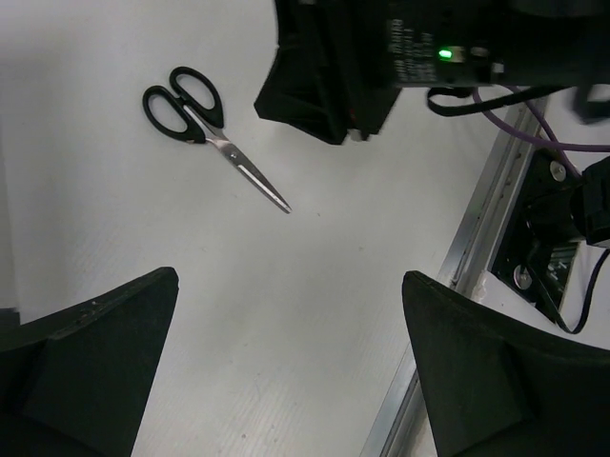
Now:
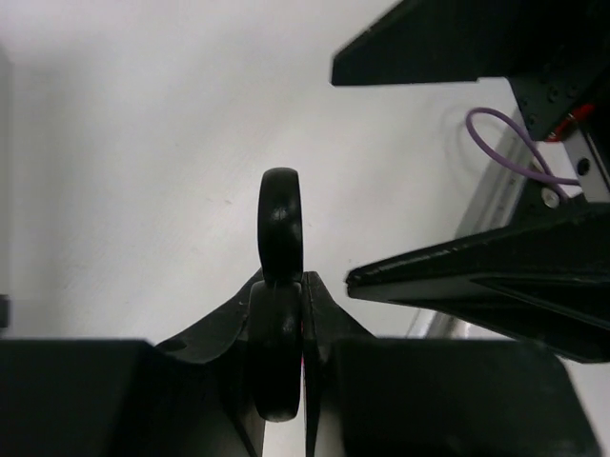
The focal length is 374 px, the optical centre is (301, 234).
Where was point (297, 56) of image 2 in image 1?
hidden
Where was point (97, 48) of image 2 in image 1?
[83, 36]
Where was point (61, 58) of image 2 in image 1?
[45, 50]
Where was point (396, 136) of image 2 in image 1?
[402, 115]
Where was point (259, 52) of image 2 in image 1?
[256, 32]
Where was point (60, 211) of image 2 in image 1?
[60, 217]
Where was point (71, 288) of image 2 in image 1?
[80, 295]
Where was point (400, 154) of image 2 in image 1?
[407, 134]
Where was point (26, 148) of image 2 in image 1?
[17, 151]
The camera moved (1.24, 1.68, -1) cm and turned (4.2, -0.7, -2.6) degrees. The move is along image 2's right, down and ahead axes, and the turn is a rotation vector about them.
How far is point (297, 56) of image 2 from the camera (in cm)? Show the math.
Match in image 1: hidden, so can't triangulate
Estimated depth ~ 39.8 cm
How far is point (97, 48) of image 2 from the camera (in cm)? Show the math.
Match in image 1: (83, 36)
Lens distortion: small
Without the rotation = (83, 36) rotated by (-4.2, 0.7, 2.6) degrees = (105, 62)
Disparity in y = 62 - 48 = 14 px
Pixels from centre = 62 - 234 = -172 px
Depth = (focal length * move down - pixels from centre * move ahead) / disparity = (374 * 1.68 - (-172) * (-1)) / 14 = (628.32 - 172) / 14 = 456.32 / 14 = 32.6 cm
